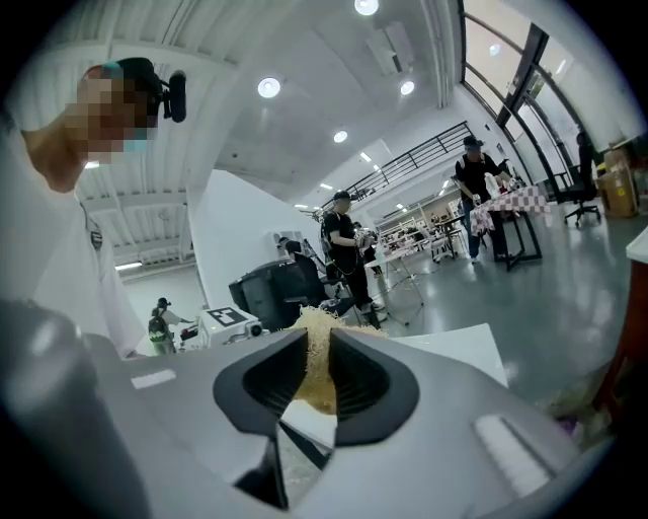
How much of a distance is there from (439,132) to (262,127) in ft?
20.738

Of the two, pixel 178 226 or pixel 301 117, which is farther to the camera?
pixel 301 117

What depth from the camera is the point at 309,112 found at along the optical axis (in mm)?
4097

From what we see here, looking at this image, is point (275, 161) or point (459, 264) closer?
point (459, 264)

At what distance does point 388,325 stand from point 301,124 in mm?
6332

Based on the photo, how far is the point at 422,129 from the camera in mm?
4215

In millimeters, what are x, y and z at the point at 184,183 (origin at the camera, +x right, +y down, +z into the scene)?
(-1959, -1001, 1678)

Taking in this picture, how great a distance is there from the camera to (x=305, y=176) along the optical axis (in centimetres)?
713.1

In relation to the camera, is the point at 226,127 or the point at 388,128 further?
the point at 388,128

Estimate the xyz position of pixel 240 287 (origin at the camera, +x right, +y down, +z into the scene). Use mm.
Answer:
(-1035, 443, 1840)

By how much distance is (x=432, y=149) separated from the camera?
412.5 cm

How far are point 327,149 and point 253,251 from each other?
18.154 feet

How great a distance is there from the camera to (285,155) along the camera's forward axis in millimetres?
5743

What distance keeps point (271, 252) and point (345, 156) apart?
19.059ft

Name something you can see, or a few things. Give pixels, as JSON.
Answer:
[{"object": "scrubber", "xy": [318, 345]}]

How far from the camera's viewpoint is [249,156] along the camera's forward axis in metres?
5.160

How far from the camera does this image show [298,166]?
6518 mm

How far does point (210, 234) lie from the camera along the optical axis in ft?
5.496
